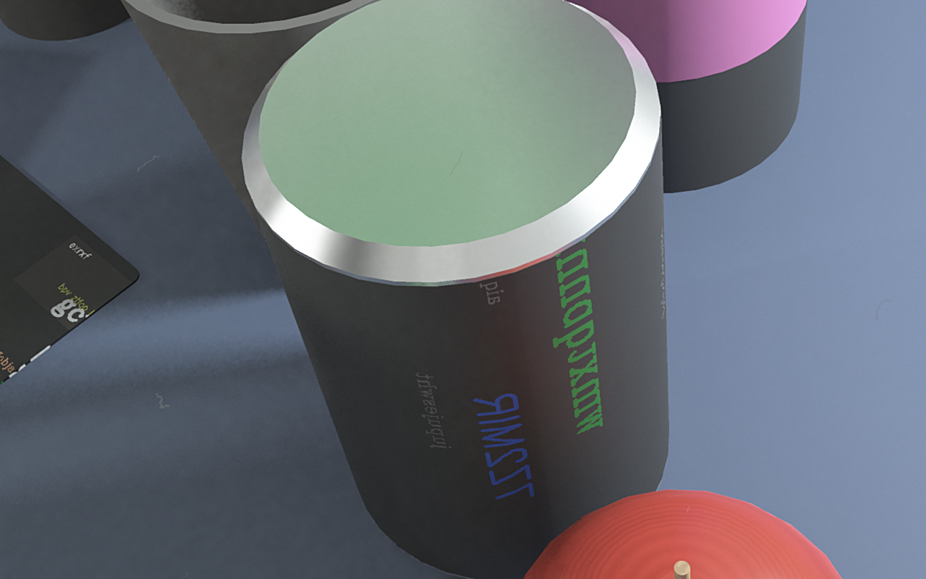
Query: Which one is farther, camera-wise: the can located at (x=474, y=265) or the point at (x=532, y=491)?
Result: the point at (x=532, y=491)
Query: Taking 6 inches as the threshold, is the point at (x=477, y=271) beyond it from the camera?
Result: yes
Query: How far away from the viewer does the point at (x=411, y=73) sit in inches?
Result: 9.4 inches
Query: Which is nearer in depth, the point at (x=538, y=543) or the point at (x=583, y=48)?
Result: the point at (x=583, y=48)
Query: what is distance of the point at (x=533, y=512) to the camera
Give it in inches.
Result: 10.6 inches
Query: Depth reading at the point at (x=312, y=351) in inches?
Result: 10.0 inches
